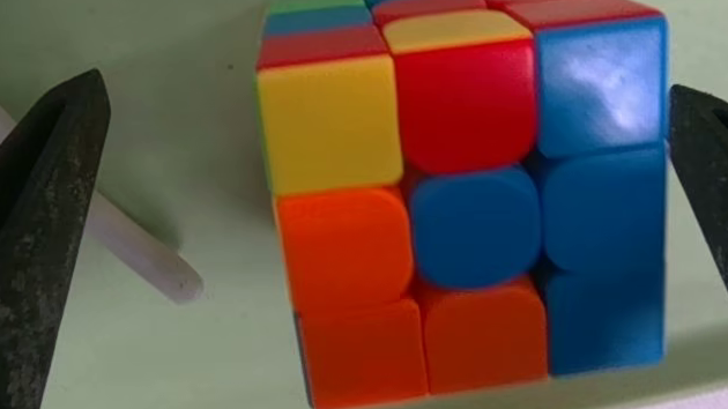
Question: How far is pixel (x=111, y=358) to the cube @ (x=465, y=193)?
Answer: Roughly 10.8 cm

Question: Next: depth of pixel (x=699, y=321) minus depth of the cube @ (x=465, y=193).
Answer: Roughly 8.2 cm

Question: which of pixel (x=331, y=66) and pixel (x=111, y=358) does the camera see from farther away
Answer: Pixel (x=111, y=358)

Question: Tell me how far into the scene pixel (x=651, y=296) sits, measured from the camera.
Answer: Roughly 11.4 cm

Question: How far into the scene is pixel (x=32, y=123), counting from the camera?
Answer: Roughly 10.3 cm

